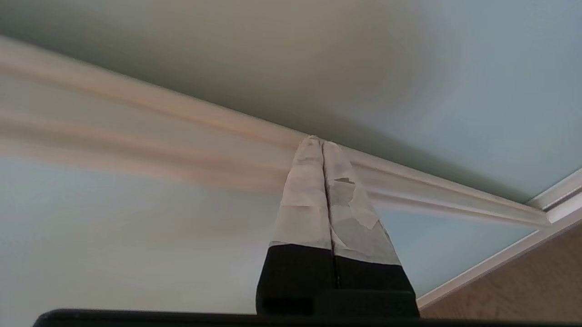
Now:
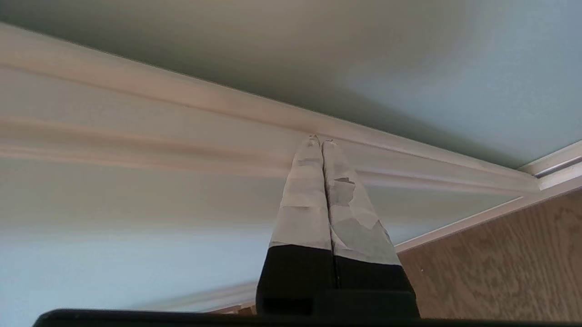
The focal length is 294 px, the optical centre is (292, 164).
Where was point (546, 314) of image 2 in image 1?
out of view
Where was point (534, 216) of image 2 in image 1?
[460, 303]
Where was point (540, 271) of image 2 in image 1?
out of view
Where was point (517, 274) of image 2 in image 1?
out of view
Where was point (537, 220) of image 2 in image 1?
[463, 306]
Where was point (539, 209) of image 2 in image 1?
[462, 296]
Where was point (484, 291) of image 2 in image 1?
out of view
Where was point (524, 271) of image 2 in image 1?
out of view
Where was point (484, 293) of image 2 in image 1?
out of view
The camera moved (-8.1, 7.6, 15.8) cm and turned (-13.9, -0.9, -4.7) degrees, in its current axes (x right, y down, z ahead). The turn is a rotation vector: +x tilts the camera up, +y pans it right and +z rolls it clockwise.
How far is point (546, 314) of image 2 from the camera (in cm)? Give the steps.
Same point in image 1: out of view, so can't triangulate
Estimated depth ≈ 49.4 cm
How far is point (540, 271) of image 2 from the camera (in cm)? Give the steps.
Same point in image 1: out of view, so can't triangulate
Estimated depth ≈ 50.6 cm
